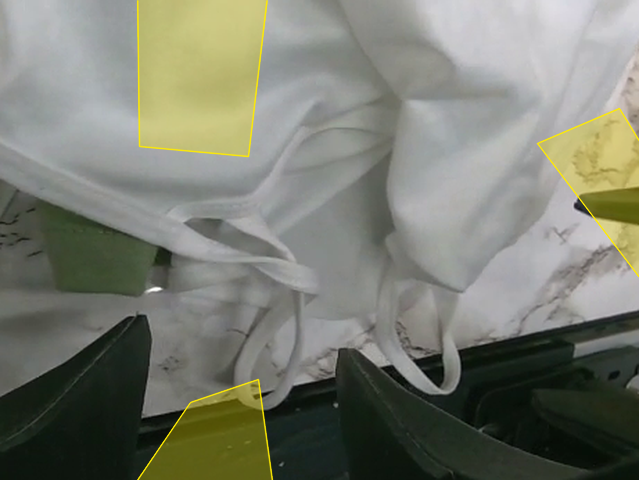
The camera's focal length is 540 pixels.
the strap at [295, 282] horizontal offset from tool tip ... right by 0.7 inches
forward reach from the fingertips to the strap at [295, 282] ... 1.3 inches
